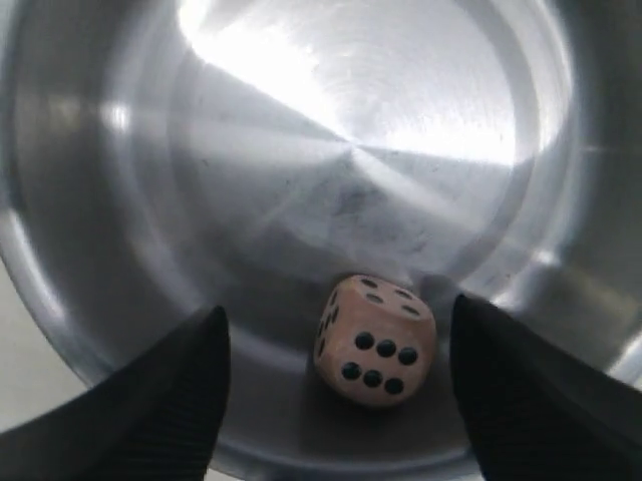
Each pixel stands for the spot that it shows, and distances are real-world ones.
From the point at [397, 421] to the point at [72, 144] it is 12.1 cm.
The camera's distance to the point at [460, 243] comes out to 16.4 cm.
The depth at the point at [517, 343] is 9.1 cm.
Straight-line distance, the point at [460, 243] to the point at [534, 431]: 9.1 cm.
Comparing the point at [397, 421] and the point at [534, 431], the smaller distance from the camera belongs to the point at [534, 431].
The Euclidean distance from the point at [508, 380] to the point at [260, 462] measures 7.4 cm.
